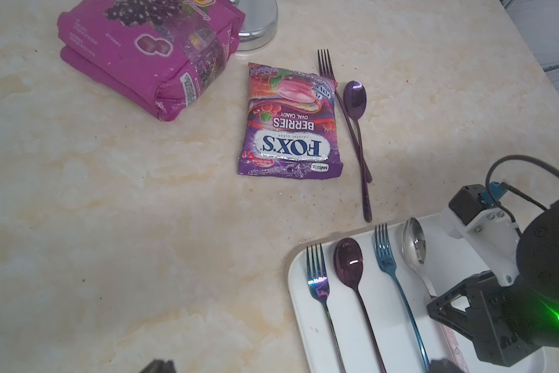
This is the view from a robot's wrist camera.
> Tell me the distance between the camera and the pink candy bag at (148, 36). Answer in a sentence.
Measured from the camera, the pink candy bag at (148, 36) is 28cm away.
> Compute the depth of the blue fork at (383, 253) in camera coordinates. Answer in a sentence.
Seen from the camera, the blue fork at (383, 253) lies at a depth of 33cm.
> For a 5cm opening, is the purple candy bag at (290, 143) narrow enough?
No
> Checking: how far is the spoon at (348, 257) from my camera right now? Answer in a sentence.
The distance between the camera and the spoon at (348, 257) comes out to 30cm.
